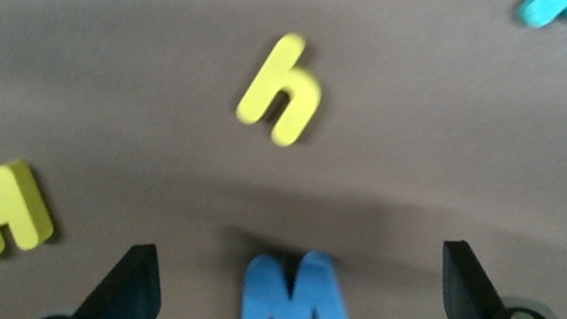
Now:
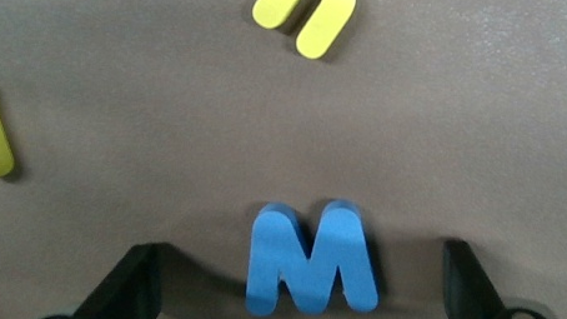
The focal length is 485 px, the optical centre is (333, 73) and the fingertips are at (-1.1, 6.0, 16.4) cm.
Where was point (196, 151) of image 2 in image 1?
[198, 217]
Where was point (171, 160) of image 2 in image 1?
[178, 224]
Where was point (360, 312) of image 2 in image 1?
out of view
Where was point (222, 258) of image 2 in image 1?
[222, 300]
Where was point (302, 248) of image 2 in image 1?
[286, 287]
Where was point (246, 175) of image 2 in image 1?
[239, 235]
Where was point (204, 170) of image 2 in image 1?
[204, 231]
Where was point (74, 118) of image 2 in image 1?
[100, 193]
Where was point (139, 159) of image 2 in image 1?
[152, 224]
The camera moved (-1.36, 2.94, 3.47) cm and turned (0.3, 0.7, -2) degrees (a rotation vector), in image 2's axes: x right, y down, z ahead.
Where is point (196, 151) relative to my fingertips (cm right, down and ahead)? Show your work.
Match in image 1: (198, 217)
Lens distortion: small
Without the rotation = (198, 217) rotated by (-0.3, -0.7, 2) degrees = (186, 215)
Disparity in y = 215 - 151 = 64 px
Pixels from centre = 215 - 73 = 142 px
Depth = (focal length * move down - pixels from centre * move ahead) / disparity = (485 * 2.94 - 142 * 3.47) / 64 = (1425.9 - 492.74) / 64 = 933.16 / 64 = 14.6 cm
Right of the camera = (x - centre x) * depth / focal length = (196 - 333) * 14.6 / 485 = -4.1 cm
Down from the camera = (y - centre y) * depth / focal length = (151 - 73) * 14.6 / 485 = 2.3 cm
Offset = (right, down, depth) - fingertips = (-4.1, 2.3, 14.6) - (-1.1, 6.0, 16.4) = (-3.0, -3.7, -1.8) cm
Between the fingers? no
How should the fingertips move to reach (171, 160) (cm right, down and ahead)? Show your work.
Match in image 1: (178, 224)
Lens distortion: small
Without the rotation = (178, 224) rotated by (-0.3, -0.7, 2) degrees = (166, 222)
Disparity in y = 222 - 160 = 62 px
Pixels from centre = 222 - 73 = 149 px
Depth = (focal length * move down - pixels from centre * move ahead) / disparity = (485 * 2.94 - 149 * 3.47) / 62 = (1425.9 - 517.03) / 62 = 908.87 / 62 = 14.7 cm
Right of the camera = (x - centre x) * depth / focal length = (171 - 333) * 14.7 / 485 = -4.9 cm
Down from the camera = (y - centre y) * depth / focal length = (160 - 73) * 14.7 / 485 = 2.6 cm
Offset = (right, down, depth) - fingertips = (-4.9, 2.6, 14.7) - (-1.1, 6.0, 16.4) = (-3.8, -3.4, -1.7) cm
Between the fingers? no
